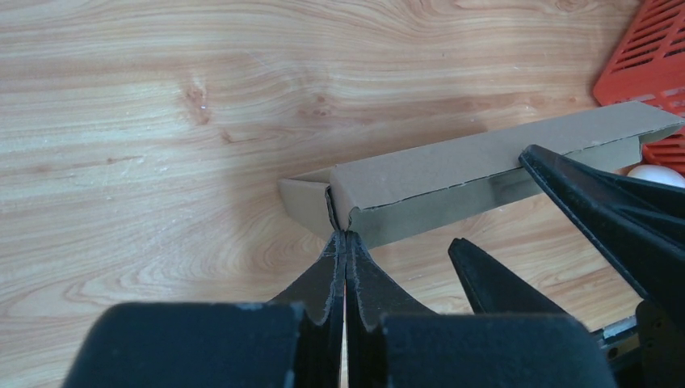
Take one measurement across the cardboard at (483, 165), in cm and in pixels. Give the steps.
True size ≈ 3.8 cm
Edge pixels: (477, 134), (493, 208)
Size in pixels = √((493 - 477)² + (208 - 134)²) = 76 px
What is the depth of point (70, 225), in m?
0.224
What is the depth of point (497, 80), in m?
0.333
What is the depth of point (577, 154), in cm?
18.0
